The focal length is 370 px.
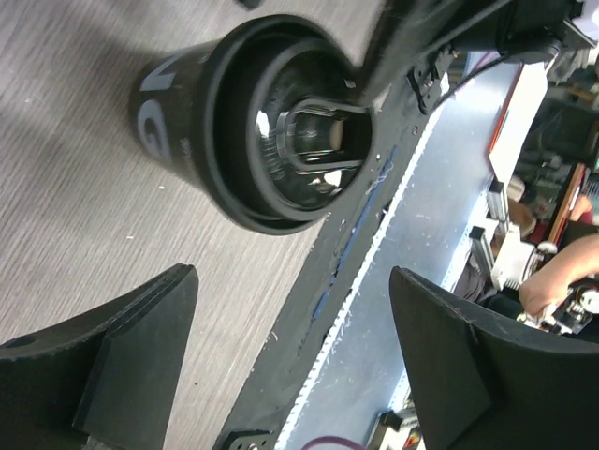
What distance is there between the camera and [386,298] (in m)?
0.529

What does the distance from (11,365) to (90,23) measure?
17.6 centimetres

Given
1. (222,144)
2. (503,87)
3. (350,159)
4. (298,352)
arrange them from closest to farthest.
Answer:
(222,144) → (350,159) → (298,352) → (503,87)

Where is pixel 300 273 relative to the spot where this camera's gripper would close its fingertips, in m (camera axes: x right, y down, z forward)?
(0.004, 0.027, 0.211)

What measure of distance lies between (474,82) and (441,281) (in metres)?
0.365

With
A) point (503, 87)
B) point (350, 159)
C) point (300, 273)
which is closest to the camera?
point (350, 159)

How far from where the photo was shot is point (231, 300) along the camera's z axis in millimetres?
297

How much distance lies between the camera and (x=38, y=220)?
7.02 inches

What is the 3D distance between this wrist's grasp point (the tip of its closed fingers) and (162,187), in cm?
11.7

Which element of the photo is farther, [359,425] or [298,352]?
[359,425]

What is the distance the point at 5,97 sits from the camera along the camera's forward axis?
156mm

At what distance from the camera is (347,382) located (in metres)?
0.514

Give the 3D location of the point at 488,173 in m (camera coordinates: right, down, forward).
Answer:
(0.389, -0.110, 0.757)

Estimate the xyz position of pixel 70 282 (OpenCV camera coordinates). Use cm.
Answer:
(-12.5, 3.0, 19.8)

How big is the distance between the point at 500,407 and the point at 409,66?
122mm

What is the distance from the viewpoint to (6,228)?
0.169 metres

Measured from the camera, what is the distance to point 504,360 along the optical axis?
67mm

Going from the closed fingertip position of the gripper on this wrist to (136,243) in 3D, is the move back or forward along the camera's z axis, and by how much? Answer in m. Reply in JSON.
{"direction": "forward", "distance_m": 0.071}

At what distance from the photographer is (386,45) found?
11.8 centimetres

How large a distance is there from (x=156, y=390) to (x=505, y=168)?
34.58 inches

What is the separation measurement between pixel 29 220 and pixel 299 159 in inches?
5.37

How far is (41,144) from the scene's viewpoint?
17.0 centimetres

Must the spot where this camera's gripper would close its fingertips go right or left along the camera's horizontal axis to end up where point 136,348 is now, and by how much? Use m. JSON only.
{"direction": "left", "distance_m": 0.038}

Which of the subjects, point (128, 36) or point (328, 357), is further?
point (328, 357)

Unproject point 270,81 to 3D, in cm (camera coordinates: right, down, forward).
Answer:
(-1.0, -4.9, 12.4)

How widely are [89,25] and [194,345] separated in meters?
0.216

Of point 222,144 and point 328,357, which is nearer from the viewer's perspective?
point 222,144
